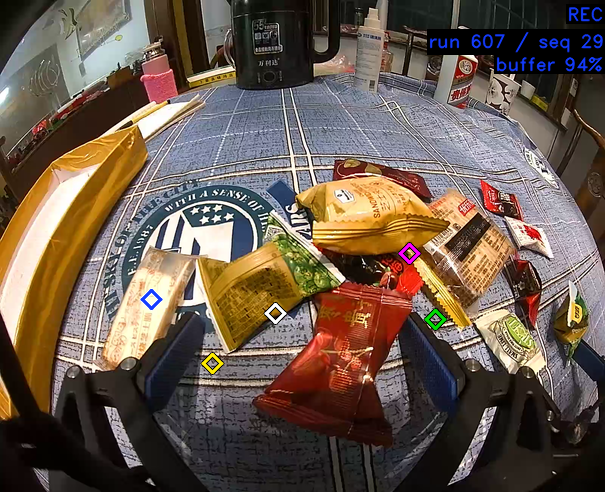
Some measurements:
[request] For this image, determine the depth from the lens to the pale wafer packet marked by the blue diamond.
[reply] 4.2 inches.
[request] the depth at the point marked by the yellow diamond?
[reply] 3.9 inches.
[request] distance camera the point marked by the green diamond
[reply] 4.4 inches.
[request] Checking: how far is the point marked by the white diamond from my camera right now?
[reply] 4.3 inches.
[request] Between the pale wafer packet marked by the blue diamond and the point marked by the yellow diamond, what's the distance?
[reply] 1.9 inches.
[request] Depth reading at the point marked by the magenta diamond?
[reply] 4.8 inches.
